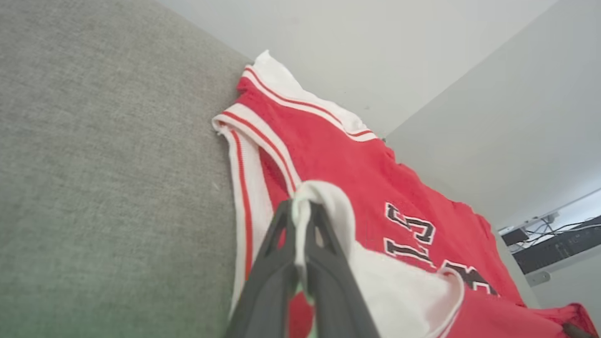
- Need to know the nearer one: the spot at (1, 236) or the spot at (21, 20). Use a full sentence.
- The nearer to the camera, of the spot at (1, 236) and the spot at (21, 20), is the spot at (1, 236).
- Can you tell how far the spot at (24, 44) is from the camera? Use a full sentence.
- Relative to the camera, the spot at (24, 44) sits at a depth of 13.5 cm.
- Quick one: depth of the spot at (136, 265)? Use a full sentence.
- The distance between the lens and the spot at (136, 265) is 11.3 cm.
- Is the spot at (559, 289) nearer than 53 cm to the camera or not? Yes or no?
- No
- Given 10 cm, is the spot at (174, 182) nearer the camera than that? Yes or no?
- No
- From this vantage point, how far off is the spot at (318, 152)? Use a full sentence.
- Measured from the camera, the spot at (318, 152) is 23.2 cm away.
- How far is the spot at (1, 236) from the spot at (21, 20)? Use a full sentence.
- distance from the spot at (1, 236) to the spot at (21, 20) is roughly 11.4 cm
